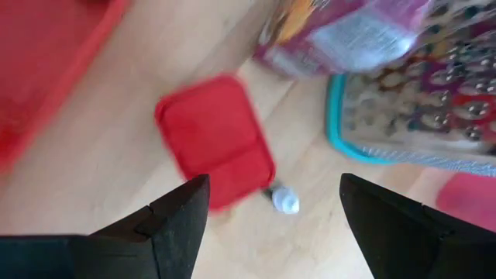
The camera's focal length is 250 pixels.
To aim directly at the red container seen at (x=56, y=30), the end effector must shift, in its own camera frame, up.
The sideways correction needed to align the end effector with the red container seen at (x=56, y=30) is fourteen centimetres to the left.
